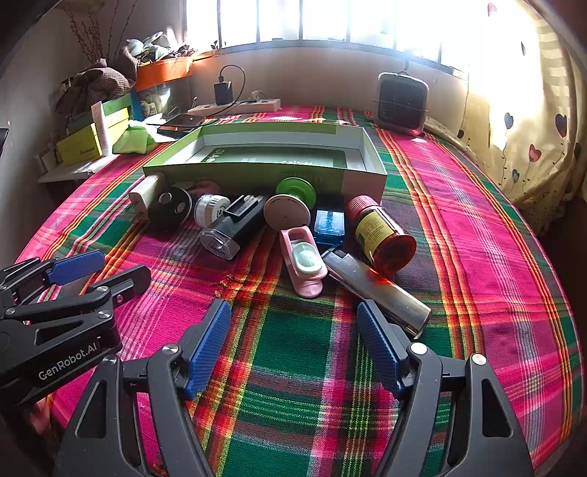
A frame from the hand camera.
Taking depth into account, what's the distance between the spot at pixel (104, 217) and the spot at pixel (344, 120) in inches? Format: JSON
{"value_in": 19.3}
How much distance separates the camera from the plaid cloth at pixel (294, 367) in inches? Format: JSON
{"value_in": 4.0}
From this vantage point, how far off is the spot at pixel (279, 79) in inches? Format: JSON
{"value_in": 21.9}
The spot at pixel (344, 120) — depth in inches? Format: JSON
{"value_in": 17.6}
